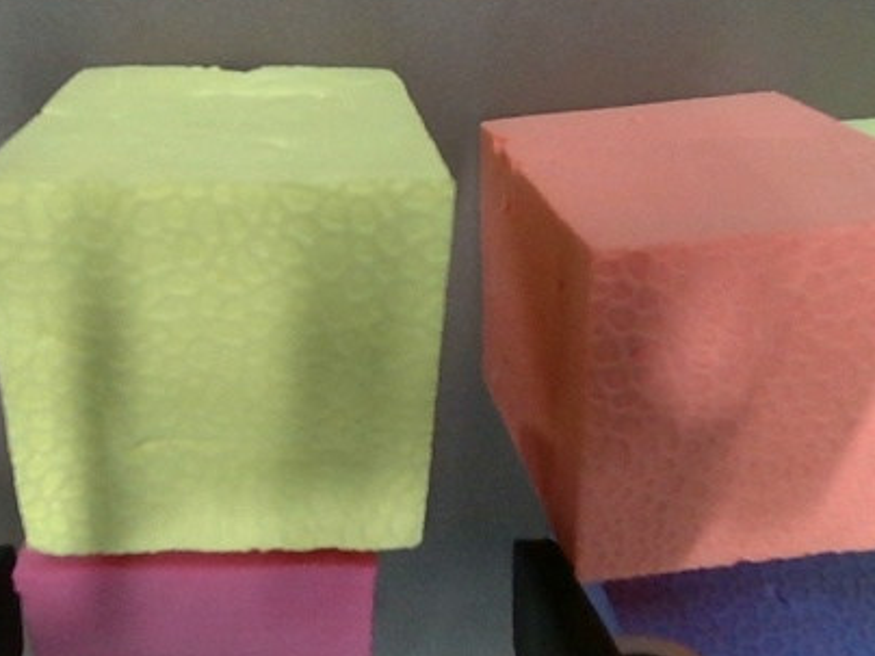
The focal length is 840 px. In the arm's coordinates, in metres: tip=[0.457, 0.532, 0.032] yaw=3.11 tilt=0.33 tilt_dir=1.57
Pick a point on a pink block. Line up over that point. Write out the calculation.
Pink block: at (746, 299)
Going straight down, the gripper lands at: (270, 553)
Gap right in the picture ~ 0.066 m
Gap up in the picture ~ 0.070 m
Picture right, in the arm's axes = (cos(yaw), sin(yaw)) = (cos(3.11), sin(3.11)) = (-1.000, 0.032)
Picture up, in the arm's axes = (-sin(yaw), cos(yaw)) = (-0.032, -1.000)
Move = gap right * picture right + gap up * picture up = 0.066 * (-1.000, 0.032) + 0.070 * (-0.032, -1.000) = (-0.068, -0.068) m
Goal = tip + move = (0.457, 0.532) + (-0.068, -0.068) = (0.389, 0.464) m
Length of the move = sqrt((-0.068)**2 + (-0.068)**2) = 0.096 m
Lined up already (within 0.02 m)? 0.096 >= 0.02, so no
